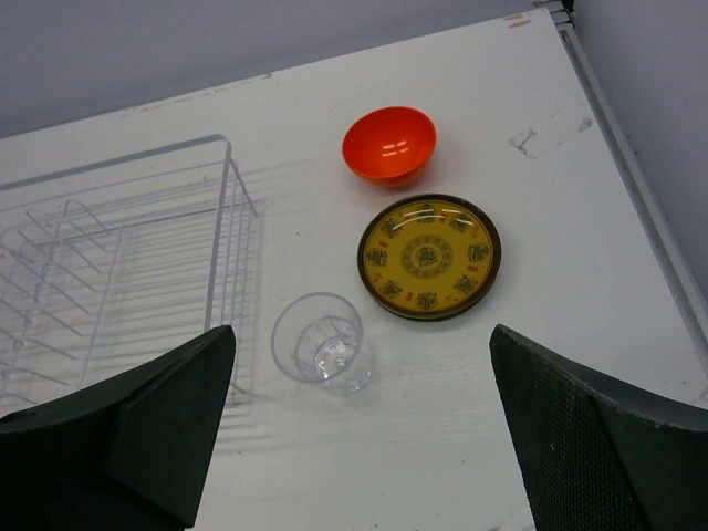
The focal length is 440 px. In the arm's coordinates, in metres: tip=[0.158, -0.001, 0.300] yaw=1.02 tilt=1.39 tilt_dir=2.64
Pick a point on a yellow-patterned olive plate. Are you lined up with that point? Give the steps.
Yellow-patterned olive plate: at (428, 257)
Spot straight below the gripper: (435, 442)
Error right in the image ≈ 0.008 m
Error up in the image ≈ 0.188 m
Image right, in the arm's axes = (cos(yaw), sin(yaw)) = (cos(1.02), sin(1.02)) = (0.523, 0.852)
Image up, in the arm's axes = (-sin(yaw), cos(yaw)) = (-0.852, 0.523)
Move = error right × image right + error up × image up = 0.008 × (0.523, 0.852) + 0.188 × (-0.852, 0.523) = (-0.156, 0.105) m
Goal = tip + move = (0.158, -0.001) + (-0.156, 0.105) = (0.002, 0.104) m
Length of the move = √((-0.156)² + 0.105²) = 0.188 m
Lined up (within 0.02 m)? 0.188 ≥ 0.02, so no
